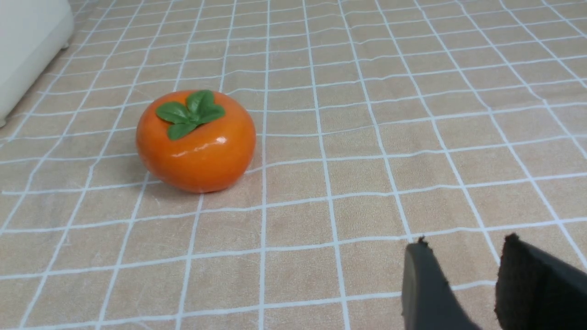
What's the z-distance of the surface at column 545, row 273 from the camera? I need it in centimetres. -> 9.1 cm
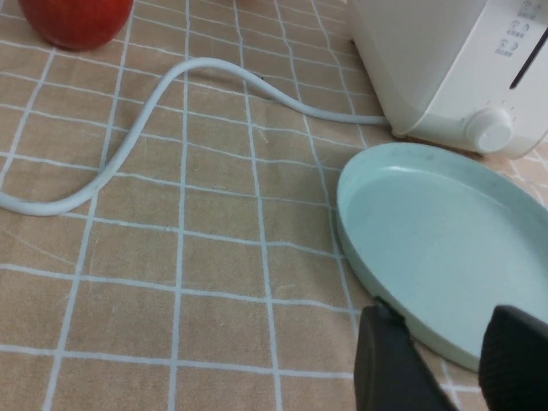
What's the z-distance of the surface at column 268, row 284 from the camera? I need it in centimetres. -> 27.6 cm
